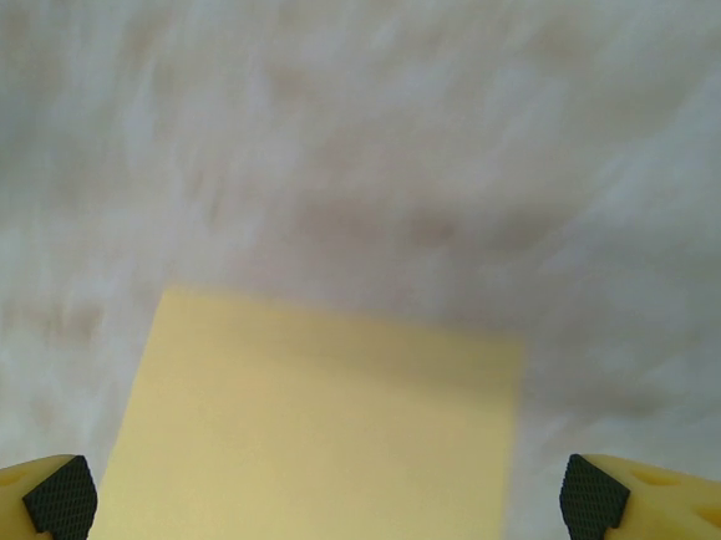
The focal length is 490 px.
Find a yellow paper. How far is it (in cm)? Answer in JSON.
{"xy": [308, 449], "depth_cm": 23.5}
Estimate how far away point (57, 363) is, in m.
0.285
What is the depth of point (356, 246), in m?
0.262
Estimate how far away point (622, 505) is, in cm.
7.6
